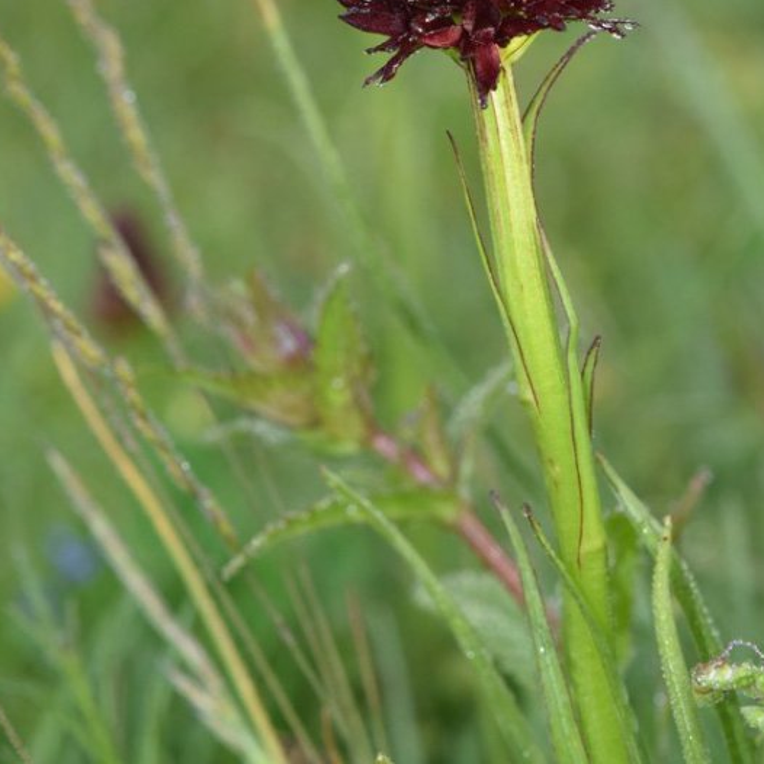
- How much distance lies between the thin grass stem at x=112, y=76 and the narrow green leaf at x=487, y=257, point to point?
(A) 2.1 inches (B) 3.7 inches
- A
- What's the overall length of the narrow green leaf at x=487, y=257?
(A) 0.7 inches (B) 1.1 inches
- A
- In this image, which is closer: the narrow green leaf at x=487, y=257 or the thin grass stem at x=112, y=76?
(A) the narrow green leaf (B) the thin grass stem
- A
